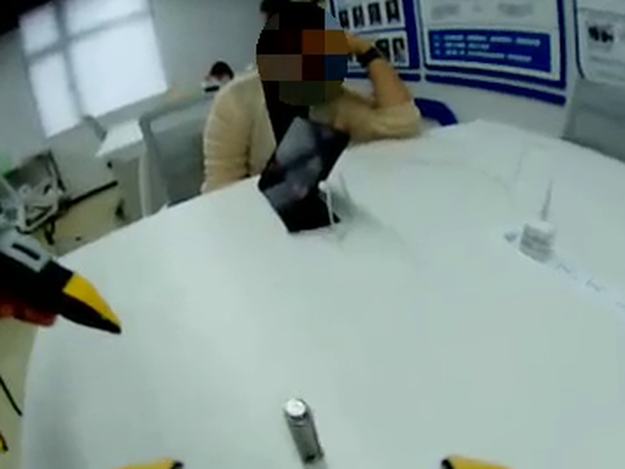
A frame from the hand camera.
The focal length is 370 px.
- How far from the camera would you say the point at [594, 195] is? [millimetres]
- 497 millimetres.
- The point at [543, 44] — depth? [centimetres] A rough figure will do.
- Depth: 161 centimetres.
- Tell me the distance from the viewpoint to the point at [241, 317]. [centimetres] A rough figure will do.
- Estimated at 35 centimetres.
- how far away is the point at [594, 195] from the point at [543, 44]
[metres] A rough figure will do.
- Around 1.73 metres, point to point.
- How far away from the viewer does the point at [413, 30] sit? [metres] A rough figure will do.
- Depth: 2.44 metres.
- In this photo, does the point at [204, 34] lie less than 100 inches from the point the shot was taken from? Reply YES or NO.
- NO.
